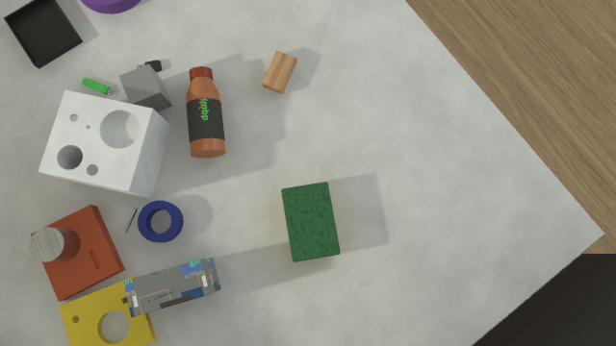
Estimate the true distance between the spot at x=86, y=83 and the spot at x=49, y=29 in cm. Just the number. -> 10.0
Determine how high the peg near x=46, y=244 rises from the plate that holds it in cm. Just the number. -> 4.0
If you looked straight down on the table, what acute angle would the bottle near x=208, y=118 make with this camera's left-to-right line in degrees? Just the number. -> 83
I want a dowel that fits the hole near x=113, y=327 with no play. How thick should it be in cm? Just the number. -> 4.0
